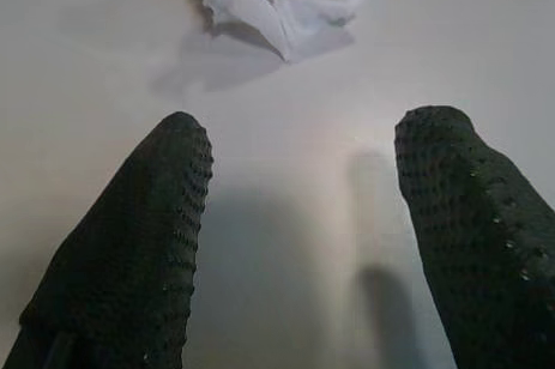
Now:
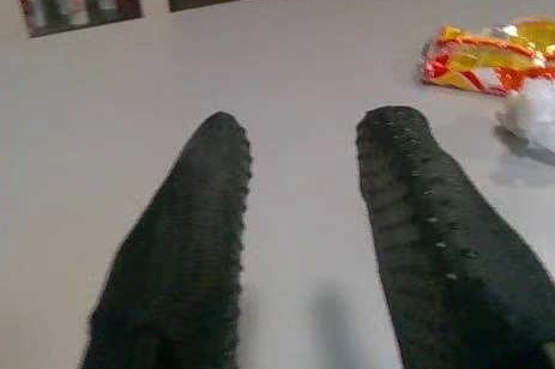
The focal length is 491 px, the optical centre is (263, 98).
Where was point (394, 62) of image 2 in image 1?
out of view
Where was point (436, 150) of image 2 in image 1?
on the gripper
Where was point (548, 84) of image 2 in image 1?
out of view
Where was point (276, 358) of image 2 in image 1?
out of view
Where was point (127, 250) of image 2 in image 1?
on the gripper
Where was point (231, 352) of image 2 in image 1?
on the gripper
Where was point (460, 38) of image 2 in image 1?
out of view
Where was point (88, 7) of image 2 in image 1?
out of view
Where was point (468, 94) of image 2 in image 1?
out of view
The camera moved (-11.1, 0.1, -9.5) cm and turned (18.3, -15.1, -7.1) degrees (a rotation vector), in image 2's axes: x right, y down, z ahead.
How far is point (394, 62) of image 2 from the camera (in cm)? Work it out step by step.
Match in image 1: out of view, so can't triangulate
Estimated depth ≈ 37.7 cm
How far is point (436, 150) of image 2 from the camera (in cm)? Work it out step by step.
Match in image 1: it moves with the camera, so can't triangulate
Estimated depth ≈ 7.8 cm
